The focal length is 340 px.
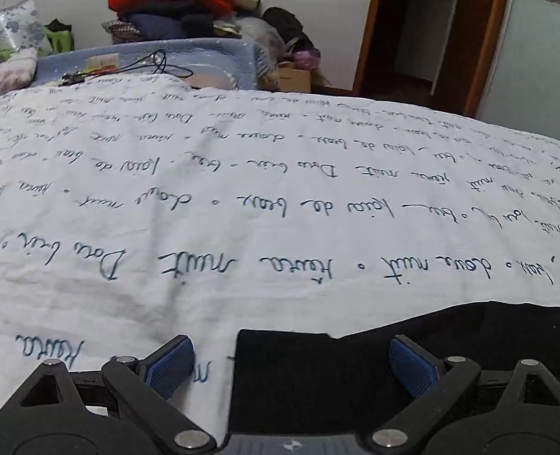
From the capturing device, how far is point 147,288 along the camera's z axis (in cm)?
17.0

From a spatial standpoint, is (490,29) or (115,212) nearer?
(115,212)

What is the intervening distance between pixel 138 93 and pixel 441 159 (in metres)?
0.437

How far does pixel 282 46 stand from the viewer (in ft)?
6.477

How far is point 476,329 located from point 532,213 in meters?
0.243

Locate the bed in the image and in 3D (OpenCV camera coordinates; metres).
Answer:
[295,229], at (0.010, 0.002, 0.229)

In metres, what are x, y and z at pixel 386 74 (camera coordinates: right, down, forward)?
(1.108, -1.654, 3.229)

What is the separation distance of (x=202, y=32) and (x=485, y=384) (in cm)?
192.5

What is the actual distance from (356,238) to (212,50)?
991mm

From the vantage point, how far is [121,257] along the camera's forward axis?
186mm

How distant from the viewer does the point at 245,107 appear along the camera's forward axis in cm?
43.3

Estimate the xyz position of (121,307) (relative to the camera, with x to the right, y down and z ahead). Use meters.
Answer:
(-0.082, 0.039, 0.158)

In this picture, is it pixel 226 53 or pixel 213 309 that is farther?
pixel 226 53

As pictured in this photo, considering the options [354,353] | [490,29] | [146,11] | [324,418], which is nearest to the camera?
[324,418]

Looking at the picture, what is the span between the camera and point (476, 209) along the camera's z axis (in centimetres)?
28.6

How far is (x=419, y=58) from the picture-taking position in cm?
325.3

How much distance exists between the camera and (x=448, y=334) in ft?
0.502

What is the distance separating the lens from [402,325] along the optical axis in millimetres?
155
